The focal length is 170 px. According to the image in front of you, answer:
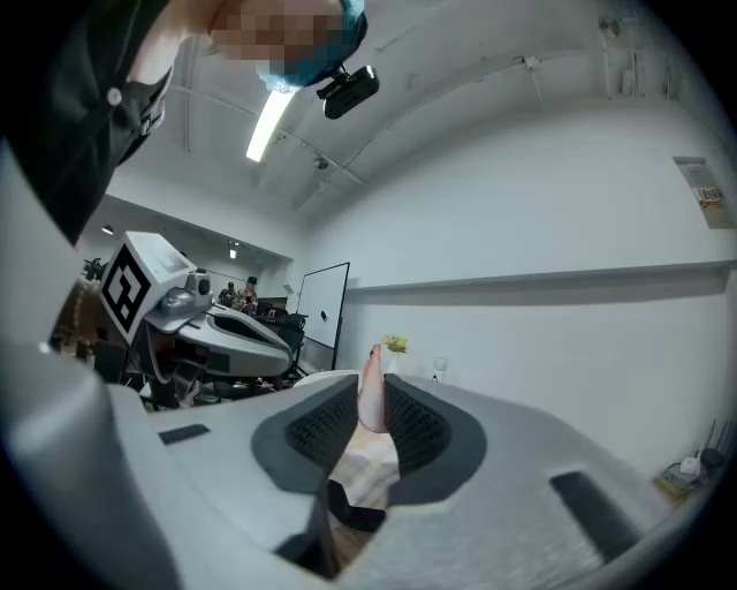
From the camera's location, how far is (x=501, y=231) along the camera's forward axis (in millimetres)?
940

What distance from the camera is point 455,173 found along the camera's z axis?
1.277m

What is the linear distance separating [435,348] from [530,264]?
868mm

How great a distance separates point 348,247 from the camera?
88.25 inches

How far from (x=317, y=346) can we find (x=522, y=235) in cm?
267.3

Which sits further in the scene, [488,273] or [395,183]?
[395,183]

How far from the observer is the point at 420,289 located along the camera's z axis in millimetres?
1485

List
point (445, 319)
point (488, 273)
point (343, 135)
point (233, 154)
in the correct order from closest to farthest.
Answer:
point (488, 273), point (445, 319), point (343, 135), point (233, 154)

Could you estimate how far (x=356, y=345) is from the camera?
1.936 metres

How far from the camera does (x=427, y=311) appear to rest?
138.8 centimetres

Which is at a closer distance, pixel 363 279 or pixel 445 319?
pixel 445 319

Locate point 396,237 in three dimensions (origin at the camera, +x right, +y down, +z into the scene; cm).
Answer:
(26.4, -51.7, 163.3)

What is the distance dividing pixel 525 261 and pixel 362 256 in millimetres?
1546

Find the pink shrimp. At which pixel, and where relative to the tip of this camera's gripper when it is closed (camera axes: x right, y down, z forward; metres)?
[372, 390], offset (0.009, 0.011, -0.003)

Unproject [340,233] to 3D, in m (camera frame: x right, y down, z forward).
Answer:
(-0.436, -0.864, 2.498)

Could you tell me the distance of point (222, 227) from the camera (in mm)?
2430

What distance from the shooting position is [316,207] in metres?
3.243

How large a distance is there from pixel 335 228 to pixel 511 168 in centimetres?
237.0
